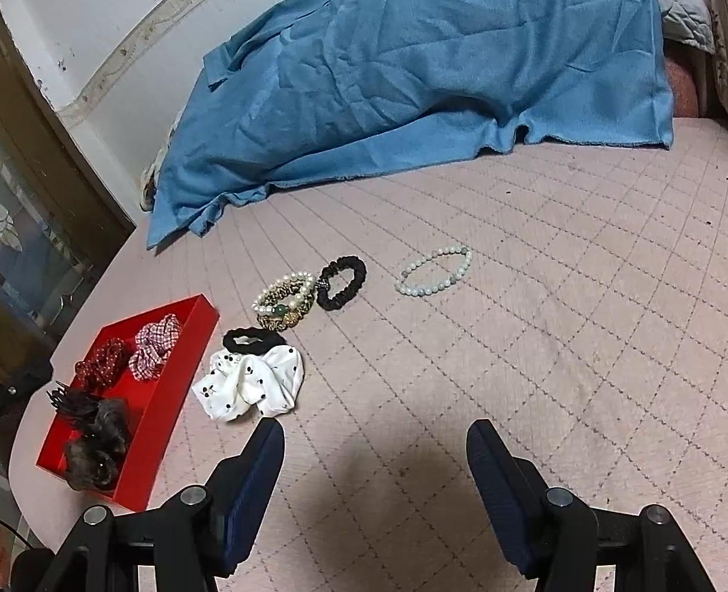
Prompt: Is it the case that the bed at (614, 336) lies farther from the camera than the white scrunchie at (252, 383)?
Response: No

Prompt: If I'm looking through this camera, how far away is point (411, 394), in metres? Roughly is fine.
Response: 0.23m.

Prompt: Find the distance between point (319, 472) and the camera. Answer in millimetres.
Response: Close to 207mm.

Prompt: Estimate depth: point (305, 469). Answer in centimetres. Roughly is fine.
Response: It's roughly 21cm from the lens.

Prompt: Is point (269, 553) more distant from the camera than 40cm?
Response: No

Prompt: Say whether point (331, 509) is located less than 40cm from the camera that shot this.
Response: Yes

